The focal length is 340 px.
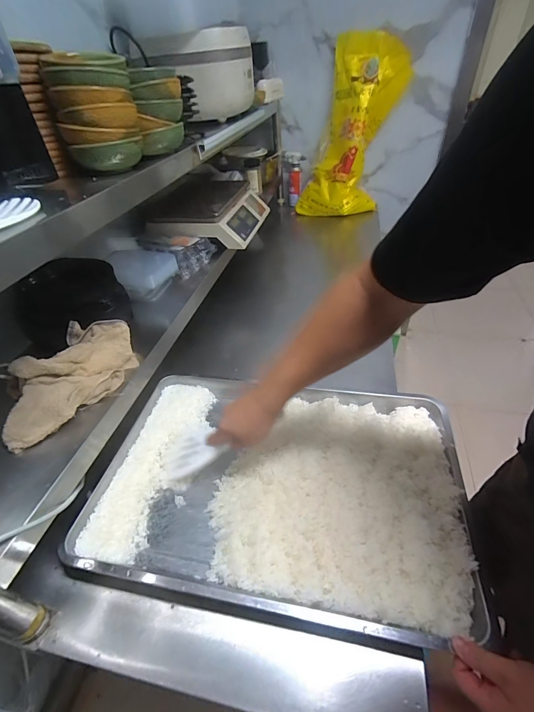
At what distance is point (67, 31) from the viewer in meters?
0.805

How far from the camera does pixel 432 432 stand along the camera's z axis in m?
0.598

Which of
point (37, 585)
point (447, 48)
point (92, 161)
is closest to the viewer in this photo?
point (37, 585)

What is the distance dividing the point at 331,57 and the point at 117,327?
4.822 ft

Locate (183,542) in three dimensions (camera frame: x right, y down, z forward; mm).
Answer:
(-130, 288, 522)

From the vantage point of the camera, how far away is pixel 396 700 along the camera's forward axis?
1.243 feet

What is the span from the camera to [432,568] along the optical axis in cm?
42.9

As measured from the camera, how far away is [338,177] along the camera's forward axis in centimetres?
139.1

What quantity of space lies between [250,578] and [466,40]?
6.066ft

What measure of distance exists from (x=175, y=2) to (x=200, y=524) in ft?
4.476

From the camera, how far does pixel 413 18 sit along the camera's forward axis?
1.214m

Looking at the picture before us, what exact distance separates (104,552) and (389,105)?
1733 millimetres

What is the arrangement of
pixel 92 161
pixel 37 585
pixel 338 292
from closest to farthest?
pixel 338 292 → pixel 37 585 → pixel 92 161

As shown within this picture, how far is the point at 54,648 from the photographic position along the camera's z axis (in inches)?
17.28

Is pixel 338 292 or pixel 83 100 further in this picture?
pixel 83 100

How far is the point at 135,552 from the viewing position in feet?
1.658

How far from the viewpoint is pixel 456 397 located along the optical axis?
1.592m

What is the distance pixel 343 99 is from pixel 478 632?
1.588 m

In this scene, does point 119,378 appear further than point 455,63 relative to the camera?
No

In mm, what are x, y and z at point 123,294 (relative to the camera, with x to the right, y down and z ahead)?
(-290, -124, 684)

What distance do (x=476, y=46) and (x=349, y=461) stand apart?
1.701 meters

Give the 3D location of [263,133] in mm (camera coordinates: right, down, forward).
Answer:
(-17, -953, 1447)
